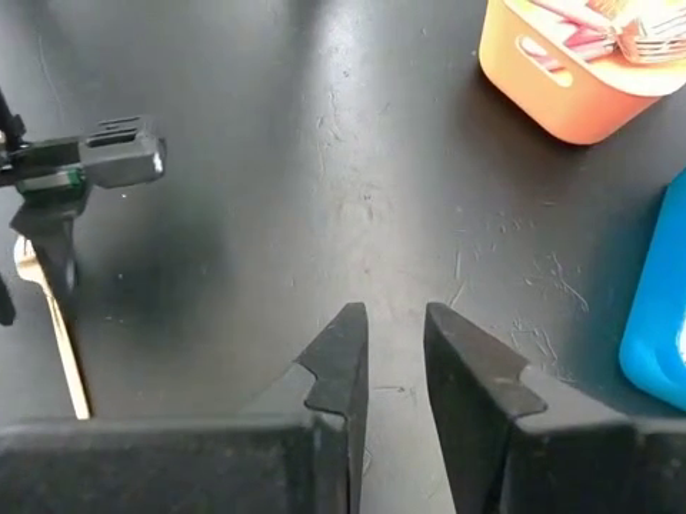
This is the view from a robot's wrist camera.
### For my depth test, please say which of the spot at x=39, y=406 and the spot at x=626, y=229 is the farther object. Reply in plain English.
The farther one is the spot at x=626, y=229.

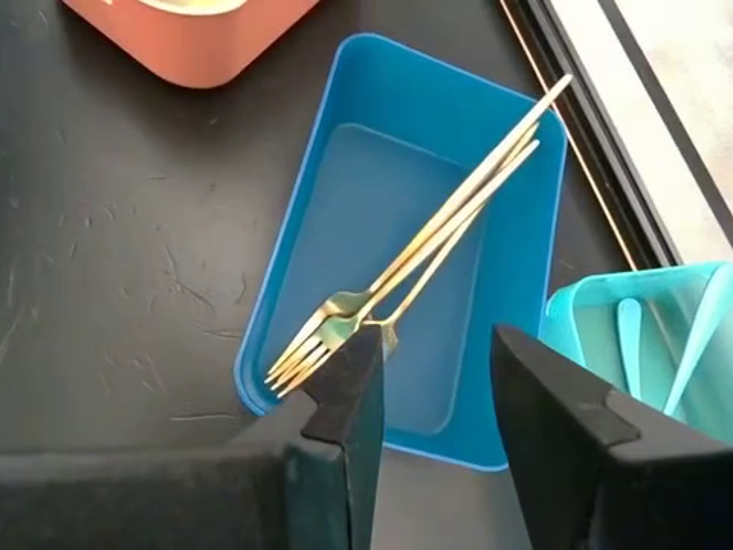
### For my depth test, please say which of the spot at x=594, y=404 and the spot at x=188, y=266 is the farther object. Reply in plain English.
The farther one is the spot at x=188, y=266.

